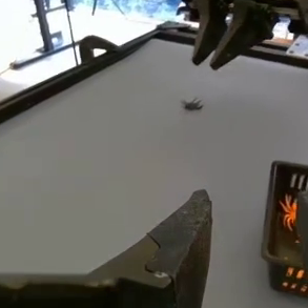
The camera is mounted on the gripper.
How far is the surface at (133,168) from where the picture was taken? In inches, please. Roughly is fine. 15 in
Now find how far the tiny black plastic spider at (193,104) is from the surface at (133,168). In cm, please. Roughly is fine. 16 cm
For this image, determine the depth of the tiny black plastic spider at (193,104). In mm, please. 498 mm
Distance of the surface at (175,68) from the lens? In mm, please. 611 mm
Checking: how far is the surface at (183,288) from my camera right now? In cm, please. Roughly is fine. 7 cm
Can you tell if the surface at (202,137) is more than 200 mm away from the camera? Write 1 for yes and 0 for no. 1
